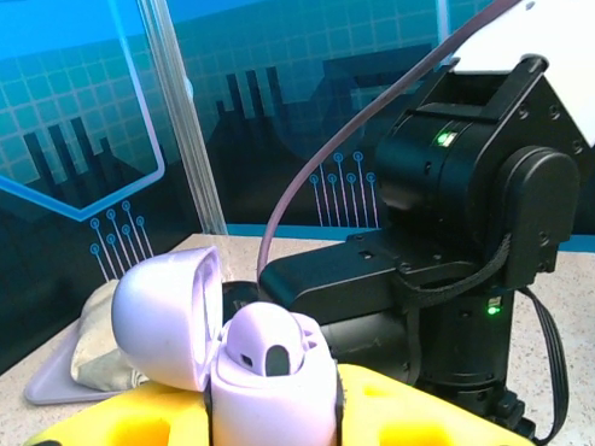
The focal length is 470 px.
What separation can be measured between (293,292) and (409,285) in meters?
0.048

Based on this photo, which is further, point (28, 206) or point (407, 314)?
point (28, 206)

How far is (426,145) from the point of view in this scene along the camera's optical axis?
20.9 centimetres

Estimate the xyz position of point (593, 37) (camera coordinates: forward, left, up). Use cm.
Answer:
(19.8, -12.1, 7.6)

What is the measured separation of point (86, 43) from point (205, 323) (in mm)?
811

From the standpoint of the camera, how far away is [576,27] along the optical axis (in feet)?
0.638

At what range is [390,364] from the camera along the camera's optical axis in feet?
0.650

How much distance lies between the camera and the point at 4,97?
0.633m

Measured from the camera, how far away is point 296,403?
6.8cm

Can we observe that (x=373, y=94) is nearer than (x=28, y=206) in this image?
No

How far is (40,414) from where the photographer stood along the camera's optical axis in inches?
21.32

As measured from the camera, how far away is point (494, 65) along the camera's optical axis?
0.208 metres

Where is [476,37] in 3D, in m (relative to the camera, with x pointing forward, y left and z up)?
(0.229, -0.085, 0.089)

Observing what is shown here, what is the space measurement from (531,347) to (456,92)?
380mm

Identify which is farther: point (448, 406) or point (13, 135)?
point (13, 135)

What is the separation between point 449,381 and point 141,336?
0.193 metres

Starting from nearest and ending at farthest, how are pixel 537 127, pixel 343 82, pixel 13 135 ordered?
pixel 537 127 → pixel 13 135 → pixel 343 82

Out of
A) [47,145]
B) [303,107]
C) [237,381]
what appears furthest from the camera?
[303,107]

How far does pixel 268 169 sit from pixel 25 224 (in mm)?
434

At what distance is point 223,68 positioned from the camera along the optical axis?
855 millimetres

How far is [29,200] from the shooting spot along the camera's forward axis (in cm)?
66.9

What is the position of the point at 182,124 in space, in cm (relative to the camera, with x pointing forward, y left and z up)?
(91.8, 22.8, 19.5)

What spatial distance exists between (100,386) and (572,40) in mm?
561
